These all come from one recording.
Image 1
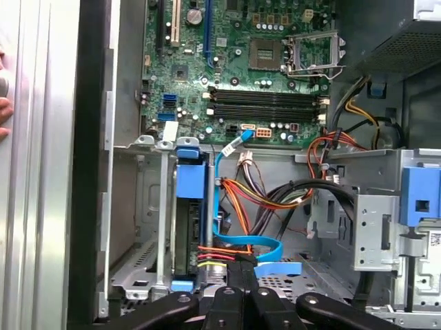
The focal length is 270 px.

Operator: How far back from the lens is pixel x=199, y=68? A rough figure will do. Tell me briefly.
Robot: The depth of pixel x=199, y=68 is 36 centimeters.
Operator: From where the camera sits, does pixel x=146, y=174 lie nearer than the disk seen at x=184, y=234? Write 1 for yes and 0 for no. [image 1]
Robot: 0
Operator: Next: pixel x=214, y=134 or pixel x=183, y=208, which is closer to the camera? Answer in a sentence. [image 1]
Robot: Checking pixel x=214, y=134 against pixel x=183, y=208, the one with less depth is pixel x=183, y=208.
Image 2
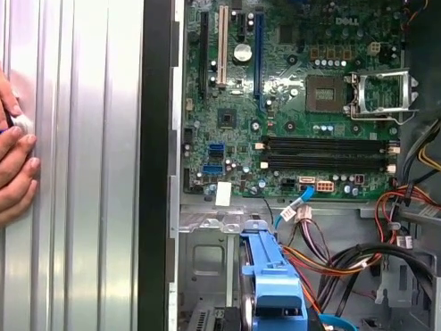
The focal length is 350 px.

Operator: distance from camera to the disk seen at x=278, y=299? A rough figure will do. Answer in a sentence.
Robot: The disk seen at x=278, y=299 is at a depth of 13 centimeters.
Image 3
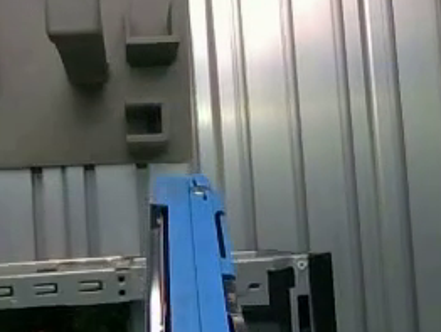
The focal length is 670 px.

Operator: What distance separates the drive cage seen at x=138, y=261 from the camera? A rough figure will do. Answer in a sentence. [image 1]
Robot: Measured from the camera, the drive cage seen at x=138, y=261 is 28 centimeters away.
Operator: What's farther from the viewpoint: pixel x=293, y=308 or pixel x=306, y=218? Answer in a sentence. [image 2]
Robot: Of pixel x=293, y=308 and pixel x=306, y=218, the more remote from the camera is pixel x=306, y=218.
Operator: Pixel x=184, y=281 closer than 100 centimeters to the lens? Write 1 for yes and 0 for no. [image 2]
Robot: 1
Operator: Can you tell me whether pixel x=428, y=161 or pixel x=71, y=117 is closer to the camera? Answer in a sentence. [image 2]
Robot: Out of pixel x=428, y=161 and pixel x=71, y=117, closest to the camera is pixel x=428, y=161.
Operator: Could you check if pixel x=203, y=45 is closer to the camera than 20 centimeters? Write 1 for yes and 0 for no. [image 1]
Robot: 0
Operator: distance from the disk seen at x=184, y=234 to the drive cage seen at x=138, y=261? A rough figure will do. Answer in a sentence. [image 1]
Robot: The disk seen at x=184, y=234 and the drive cage seen at x=138, y=261 sit about 9 centimeters from each other.
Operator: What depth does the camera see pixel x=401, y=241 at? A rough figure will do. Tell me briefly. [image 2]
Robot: Pixel x=401, y=241 is at a depth of 36 centimeters.
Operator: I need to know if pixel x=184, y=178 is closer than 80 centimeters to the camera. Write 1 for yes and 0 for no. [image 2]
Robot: 1
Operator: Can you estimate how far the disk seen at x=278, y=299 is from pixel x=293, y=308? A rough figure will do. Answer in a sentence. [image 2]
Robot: Measured point to point, pixel x=293, y=308 and the disk seen at x=278, y=299 are 1 centimeter apart.
